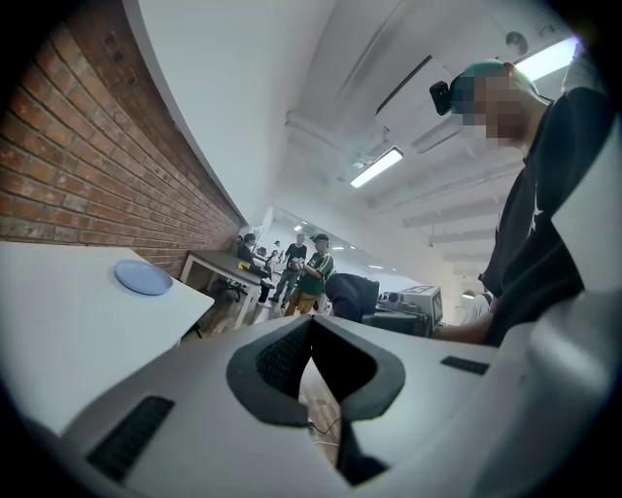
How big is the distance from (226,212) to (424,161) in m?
3.202

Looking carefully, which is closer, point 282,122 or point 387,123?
point 387,123

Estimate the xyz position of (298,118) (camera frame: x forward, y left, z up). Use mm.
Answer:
(1567, 161, 1688)

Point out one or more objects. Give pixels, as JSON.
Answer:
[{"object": "plate", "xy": [142, 276]}, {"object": "table", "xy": [67, 331]}]

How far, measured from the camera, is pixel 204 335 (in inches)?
46.93

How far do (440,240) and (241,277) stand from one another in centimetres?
507.7

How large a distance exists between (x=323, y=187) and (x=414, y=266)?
368.6cm

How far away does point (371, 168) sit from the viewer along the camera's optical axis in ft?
6.736

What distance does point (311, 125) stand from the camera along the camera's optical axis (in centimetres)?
164.2

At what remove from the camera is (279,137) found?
1835 millimetres

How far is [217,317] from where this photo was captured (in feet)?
5.363

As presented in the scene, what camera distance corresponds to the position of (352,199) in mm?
3722

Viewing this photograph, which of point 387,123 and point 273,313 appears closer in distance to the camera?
point 387,123

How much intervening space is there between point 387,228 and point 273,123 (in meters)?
3.771

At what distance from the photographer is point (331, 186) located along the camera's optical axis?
141.05 inches

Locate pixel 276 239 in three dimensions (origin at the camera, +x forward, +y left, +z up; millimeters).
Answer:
(4194, 1004, 198)

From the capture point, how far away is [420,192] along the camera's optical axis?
2.596 meters

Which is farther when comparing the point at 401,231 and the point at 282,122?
the point at 401,231
